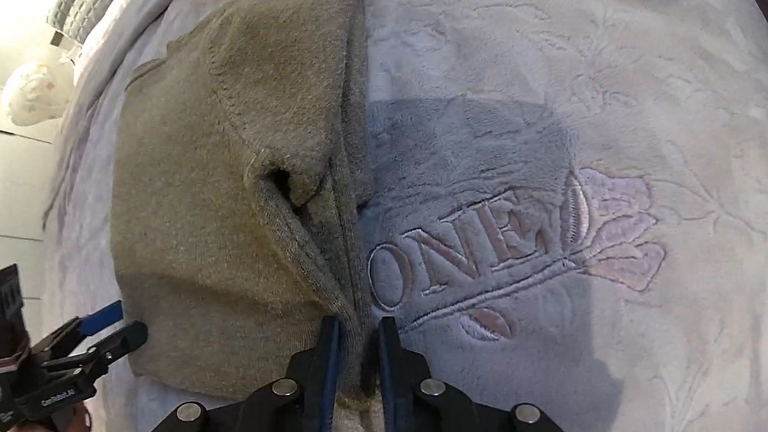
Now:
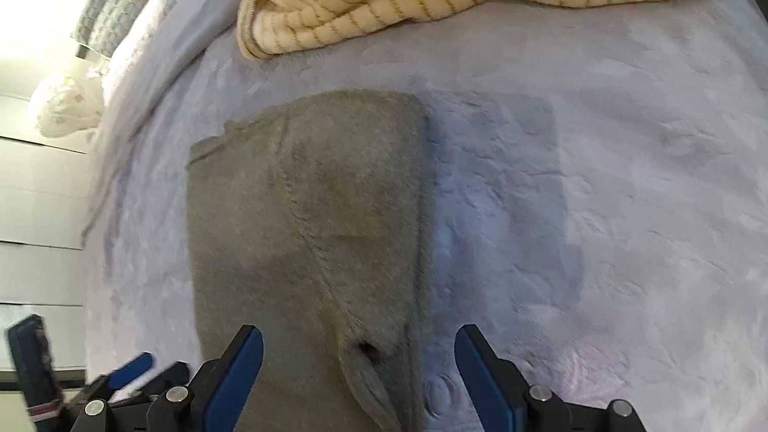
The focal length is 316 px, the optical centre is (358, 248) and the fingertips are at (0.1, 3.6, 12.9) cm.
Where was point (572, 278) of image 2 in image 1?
[541, 92]
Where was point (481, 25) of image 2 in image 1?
out of view
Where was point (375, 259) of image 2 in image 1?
[293, 88]
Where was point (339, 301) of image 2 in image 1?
[245, 136]
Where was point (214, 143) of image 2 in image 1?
[154, 62]
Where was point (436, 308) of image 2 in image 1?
[374, 161]
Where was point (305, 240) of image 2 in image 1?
[217, 94]
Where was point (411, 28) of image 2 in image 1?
out of view
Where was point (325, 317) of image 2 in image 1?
[234, 168]
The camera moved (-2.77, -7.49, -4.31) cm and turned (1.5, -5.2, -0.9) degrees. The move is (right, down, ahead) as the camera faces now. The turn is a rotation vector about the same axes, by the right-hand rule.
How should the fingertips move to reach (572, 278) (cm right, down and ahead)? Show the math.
Same point in image 1: (541, 92)
Lens distortion: too large to triangulate
Depth by eye ≈ 13.8 cm
Right of the camera ≈ 11.2 cm
Down from the camera ≈ 1.5 cm
From the fingertips = (right, down, depth) - fingertips = (11.2, 1.5, 13.8) - (0.1, 3.6, 12.9) = (11.1, -2.1, 0.9) cm
Would closing now pinch that exact spot? no
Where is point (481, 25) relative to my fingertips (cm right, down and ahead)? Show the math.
Same point in image 1: out of view, so can't triangulate
Depth by eye ≈ 18.7 cm
Right of the camera ≈ 9.6 cm
Down from the camera ≈ -17.5 cm
From the fingertips = (right, down, depth) - fingertips = (9.6, -17.5, 18.7) - (0.1, 3.6, 12.9) = (9.5, -21.1, 5.8) cm
Would closing now pinch that exact spot? no
